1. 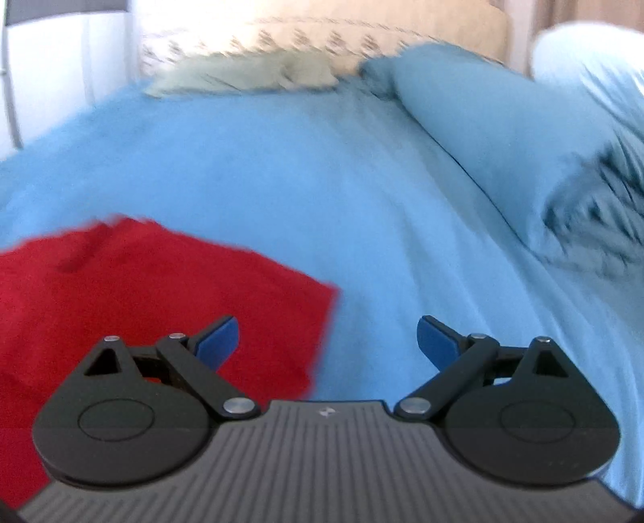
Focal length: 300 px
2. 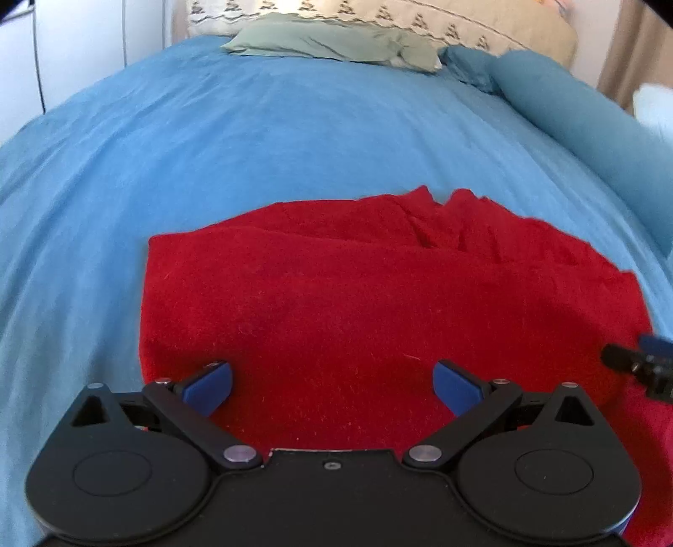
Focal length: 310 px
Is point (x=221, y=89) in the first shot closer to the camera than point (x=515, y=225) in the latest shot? No.
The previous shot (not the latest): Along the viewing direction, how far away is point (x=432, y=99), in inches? 20.6
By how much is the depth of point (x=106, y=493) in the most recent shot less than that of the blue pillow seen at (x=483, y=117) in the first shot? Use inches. 12.7
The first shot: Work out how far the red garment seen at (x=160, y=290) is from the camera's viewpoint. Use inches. 8.3
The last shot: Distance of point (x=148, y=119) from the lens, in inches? 12.5
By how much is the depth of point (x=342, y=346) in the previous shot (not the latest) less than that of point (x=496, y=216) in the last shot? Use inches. 2.4
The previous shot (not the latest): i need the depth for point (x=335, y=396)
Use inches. 6.4
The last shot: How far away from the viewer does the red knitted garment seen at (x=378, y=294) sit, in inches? 6.5
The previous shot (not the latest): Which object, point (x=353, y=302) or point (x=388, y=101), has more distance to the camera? point (x=388, y=101)
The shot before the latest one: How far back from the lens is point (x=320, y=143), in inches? 19.4
